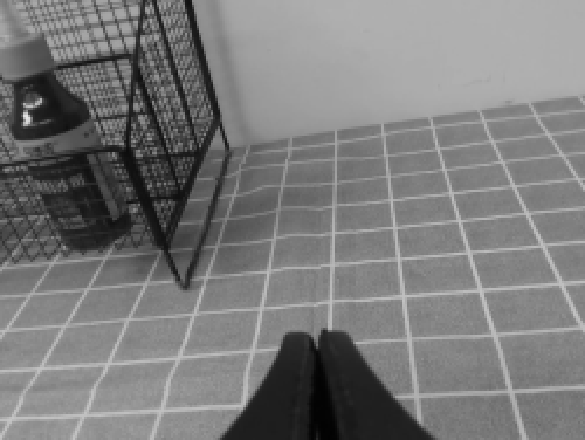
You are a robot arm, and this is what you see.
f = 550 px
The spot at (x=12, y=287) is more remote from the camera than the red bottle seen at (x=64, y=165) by 8.2cm.
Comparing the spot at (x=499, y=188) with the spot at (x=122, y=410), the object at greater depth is the spot at (x=499, y=188).
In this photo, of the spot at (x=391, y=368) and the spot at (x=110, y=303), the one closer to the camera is the spot at (x=391, y=368).
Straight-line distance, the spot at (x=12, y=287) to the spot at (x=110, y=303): 10.2cm.
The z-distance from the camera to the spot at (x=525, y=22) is 52.9cm.
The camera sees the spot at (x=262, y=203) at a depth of 50.3cm.
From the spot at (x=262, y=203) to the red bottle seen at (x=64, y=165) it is 18.1cm.
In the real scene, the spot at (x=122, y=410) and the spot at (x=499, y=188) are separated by 33.5cm, point to point.
